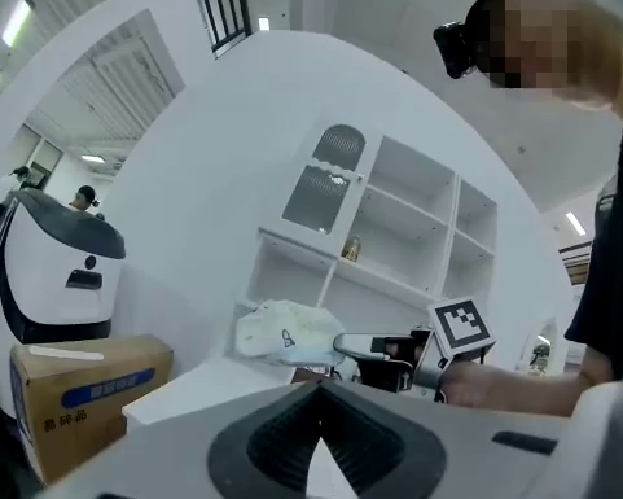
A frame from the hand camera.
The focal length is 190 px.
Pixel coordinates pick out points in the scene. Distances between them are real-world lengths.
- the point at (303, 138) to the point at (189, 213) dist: 30 inches.
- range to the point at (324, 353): 9 inches.
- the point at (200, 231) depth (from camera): 37 inches.
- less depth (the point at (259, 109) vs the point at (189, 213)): The point at (189, 213).
